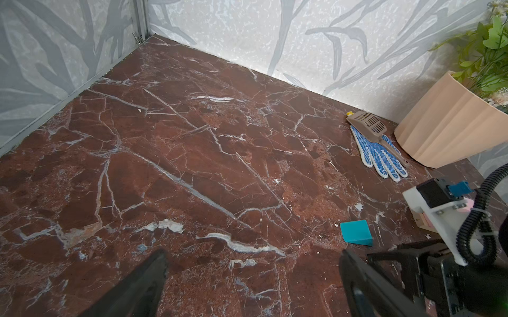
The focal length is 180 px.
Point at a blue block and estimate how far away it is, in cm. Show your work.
Position in the image: (357, 234)
Endpoints: (342, 236), (370, 232)
Span in the image = sqrt((370 - 342)**2 + (236 - 232)**2) = 28 px
Real span ~ 5.0 cm
Distance from the camera = focal length * real span / span in the image = 180 * 5.0 / 28 = 32.1 cm
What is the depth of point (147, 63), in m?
0.416
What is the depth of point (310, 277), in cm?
24.8
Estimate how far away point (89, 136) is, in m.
0.272
